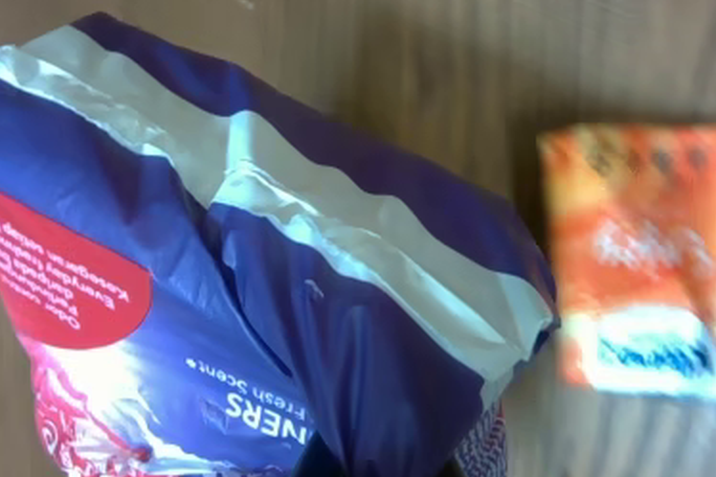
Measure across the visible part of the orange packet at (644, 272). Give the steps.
Actual size: about 8.1 cm
Edges: (644, 125), (644, 393)
Size in the image = 393 - 125 = 268 px
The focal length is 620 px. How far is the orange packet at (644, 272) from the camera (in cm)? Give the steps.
Depth = focal length * actual size / size in the image = 620 * 8.1 / 268 = 18.7 cm
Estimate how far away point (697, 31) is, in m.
0.180
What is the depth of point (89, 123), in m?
0.108
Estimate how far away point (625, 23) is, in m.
0.188
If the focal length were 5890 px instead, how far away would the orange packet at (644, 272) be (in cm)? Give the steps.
Depth = focal length * actual size / size in the image = 5890 * 8.1 / 268 = 178.0 cm
